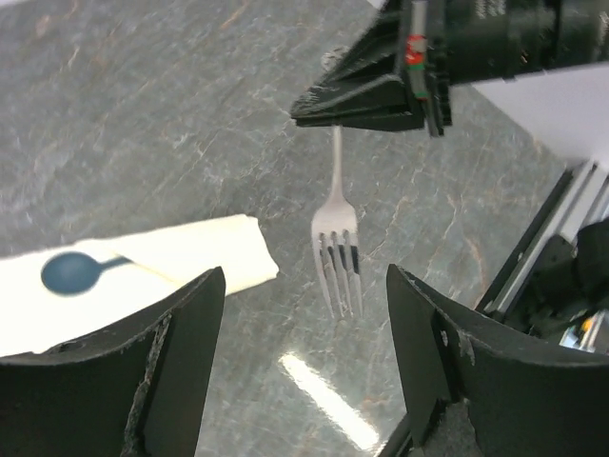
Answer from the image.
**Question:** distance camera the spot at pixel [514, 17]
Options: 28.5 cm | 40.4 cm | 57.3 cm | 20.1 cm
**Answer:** 20.1 cm

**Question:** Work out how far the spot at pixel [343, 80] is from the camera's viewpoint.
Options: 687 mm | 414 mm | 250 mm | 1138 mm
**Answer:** 250 mm

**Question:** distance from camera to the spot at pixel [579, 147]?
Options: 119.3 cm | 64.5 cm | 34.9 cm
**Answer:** 64.5 cm

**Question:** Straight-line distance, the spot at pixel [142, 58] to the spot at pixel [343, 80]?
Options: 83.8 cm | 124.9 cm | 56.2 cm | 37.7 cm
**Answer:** 37.7 cm

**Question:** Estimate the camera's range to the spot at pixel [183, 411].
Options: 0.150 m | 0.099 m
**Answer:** 0.099 m

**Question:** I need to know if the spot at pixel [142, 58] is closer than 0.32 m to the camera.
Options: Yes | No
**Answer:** No

